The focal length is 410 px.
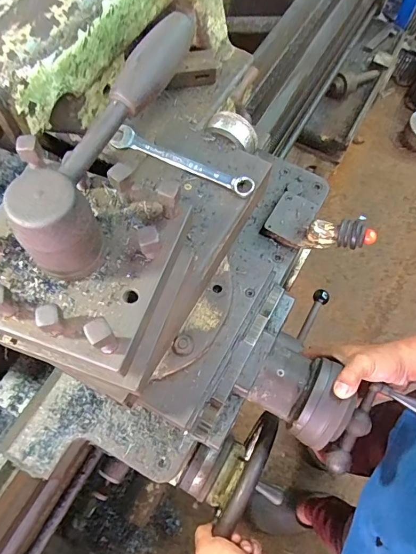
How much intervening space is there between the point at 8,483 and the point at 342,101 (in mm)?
1348

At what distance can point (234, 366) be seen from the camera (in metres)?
0.48

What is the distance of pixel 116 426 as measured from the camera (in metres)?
0.47

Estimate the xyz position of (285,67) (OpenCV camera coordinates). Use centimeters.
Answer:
(15.1, -40.6, 78.9)

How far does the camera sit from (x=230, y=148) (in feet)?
1.60

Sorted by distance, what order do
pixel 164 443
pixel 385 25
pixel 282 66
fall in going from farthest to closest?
pixel 385 25 > pixel 282 66 > pixel 164 443

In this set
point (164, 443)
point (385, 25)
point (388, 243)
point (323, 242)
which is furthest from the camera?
point (388, 243)

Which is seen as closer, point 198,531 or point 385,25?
point 198,531

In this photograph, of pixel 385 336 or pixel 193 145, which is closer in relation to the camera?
pixel 193 145

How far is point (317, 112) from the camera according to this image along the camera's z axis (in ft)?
4.26

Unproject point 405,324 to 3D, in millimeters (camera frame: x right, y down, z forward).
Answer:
(727, 177, 1485)

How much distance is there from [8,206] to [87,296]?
81mm

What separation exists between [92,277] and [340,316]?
131.1 cm

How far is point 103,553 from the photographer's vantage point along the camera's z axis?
45.07 inches

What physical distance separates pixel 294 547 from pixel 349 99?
1.40 m

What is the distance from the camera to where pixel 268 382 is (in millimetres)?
482

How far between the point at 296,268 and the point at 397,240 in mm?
1084

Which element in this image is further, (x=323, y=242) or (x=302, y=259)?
(x=302, y=259)

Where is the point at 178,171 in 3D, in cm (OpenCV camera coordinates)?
(-3.4, -12.2, 47.6)

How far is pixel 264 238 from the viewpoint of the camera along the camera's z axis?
1.902ft

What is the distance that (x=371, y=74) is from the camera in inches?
51.59

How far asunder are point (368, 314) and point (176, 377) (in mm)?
1221

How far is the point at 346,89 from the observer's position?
1303 millimetres
